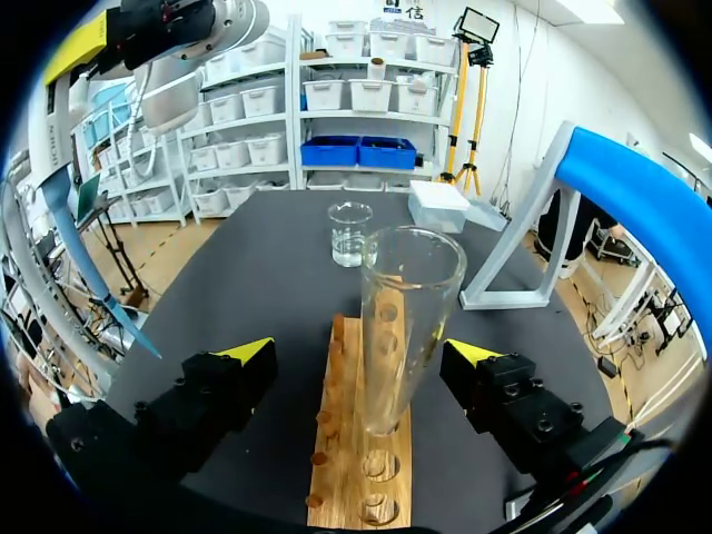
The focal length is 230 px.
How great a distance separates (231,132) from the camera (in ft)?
6.201

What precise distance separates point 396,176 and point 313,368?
6.798 ft

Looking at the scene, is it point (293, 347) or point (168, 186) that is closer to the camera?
point (293, 347)

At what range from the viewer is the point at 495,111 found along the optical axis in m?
1.672

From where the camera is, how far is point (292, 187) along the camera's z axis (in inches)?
70.27

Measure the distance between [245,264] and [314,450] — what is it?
0.306 m

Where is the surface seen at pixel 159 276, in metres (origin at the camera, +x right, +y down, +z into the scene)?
(-1.642, 0.137, 1.392)

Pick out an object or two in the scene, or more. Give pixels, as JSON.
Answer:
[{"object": "clear glass test tube", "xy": [398, 323]}]

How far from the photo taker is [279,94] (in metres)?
1.446

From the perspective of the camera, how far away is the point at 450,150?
1452 mm

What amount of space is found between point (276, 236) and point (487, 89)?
2365mm

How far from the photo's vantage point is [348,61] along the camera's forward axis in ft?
3.884

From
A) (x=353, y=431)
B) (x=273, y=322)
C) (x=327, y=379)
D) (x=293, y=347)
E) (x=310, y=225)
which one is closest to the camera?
(x=353, y=431)

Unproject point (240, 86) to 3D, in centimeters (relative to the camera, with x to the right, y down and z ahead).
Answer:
(-116.6, -168.9, 159.6)

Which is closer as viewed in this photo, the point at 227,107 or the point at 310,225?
the point at 310,225

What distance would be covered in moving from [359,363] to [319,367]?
4.5cm

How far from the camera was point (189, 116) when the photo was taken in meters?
0.240

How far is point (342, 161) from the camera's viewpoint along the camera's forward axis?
1.614 meters
